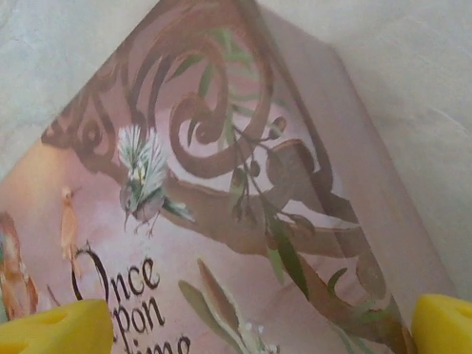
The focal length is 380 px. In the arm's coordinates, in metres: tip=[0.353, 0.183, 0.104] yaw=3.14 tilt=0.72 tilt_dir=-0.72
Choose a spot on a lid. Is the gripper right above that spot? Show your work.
Lid: at (229, 232)
Going straight down, the gripper lands at: (271, 310)
Offset right in the picture ≈ -0.013 m
Offset up in the picture ≈ 0.019 m
Picture right, in the arm's axes = (cos(yaw), sin(yaw)) = (cos(3.14), sin(3.14)) = (-1.000, 0.002)
Picture up, in the arm's axes = (-sin(yaw), cos(yaw)) = (-0.002, -1.000)
Move = offset right * picture right + offset up * picture up = -0.013 * (-1.000, 0.002) + 0.019 * (-0.002, -1.000) = (0.013, -0.019) m
Goal = tip + move = (0.353, 0.183) + (0.013, -0.019) = (0.366, 0.164) m
Distance to move = sqrt(0.013^2 + (-0.019)^2) = 0.023 m
Lined up (within 0.02 m)? 0.023 >= 0.02, so no
